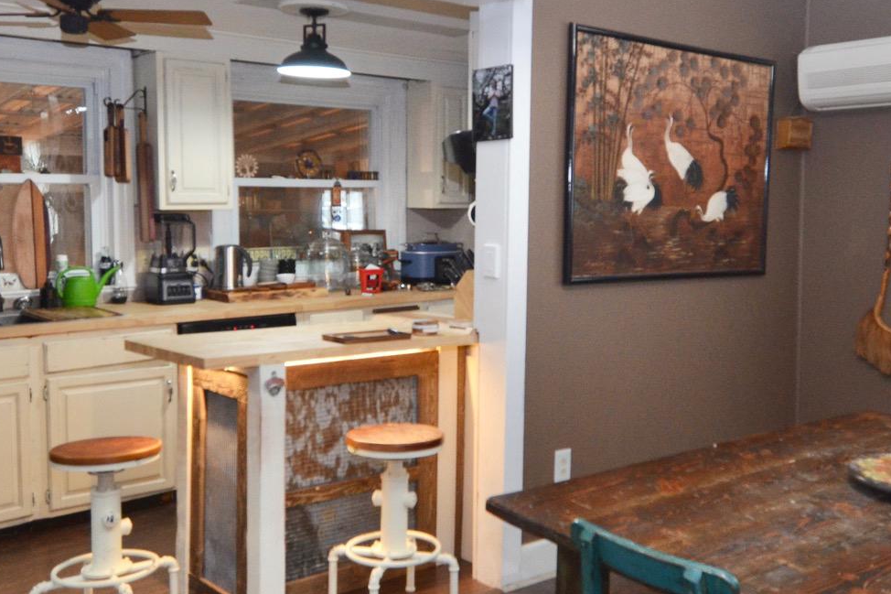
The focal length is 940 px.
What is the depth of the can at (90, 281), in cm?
432.0
